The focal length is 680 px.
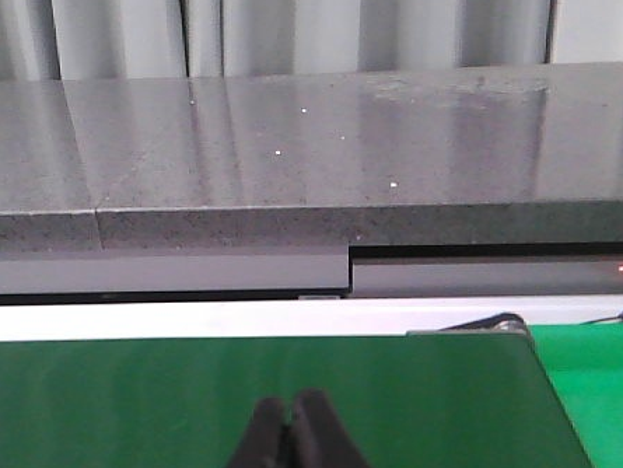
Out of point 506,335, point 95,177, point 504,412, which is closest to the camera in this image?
point 504,412

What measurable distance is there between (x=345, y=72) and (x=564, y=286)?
70.2cm

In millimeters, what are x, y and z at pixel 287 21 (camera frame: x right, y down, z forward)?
(-41, -363, 1193)

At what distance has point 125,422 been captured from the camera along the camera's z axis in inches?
14.91

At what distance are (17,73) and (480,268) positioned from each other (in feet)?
3.427

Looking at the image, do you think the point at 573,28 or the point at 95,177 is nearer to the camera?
the point at 95,177

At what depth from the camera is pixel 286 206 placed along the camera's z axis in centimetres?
60.0

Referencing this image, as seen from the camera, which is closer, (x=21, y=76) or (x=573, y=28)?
(x=573, y=28)

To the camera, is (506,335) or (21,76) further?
(21,76)

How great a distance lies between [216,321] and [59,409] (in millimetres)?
230

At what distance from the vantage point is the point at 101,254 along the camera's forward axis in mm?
636

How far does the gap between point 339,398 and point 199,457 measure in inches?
3.41

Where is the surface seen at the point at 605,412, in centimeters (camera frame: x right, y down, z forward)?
(20.1, 12.2, 47.3)

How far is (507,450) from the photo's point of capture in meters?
0.345

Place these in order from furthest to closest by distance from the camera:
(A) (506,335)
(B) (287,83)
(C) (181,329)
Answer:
(B) (287,83)
(C) (181,329)
(A) (506,335)

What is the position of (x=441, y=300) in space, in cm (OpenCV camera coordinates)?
(11.9, 6.1, 62.6)

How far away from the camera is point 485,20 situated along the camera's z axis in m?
1.210

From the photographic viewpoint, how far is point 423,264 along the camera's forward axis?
62.8 cm

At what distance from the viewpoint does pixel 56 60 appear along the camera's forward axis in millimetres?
1304

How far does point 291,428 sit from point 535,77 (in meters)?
1.087

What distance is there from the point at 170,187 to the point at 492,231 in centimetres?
30.3

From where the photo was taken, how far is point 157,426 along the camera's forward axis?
0.374 metres

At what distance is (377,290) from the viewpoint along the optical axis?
64.3cm
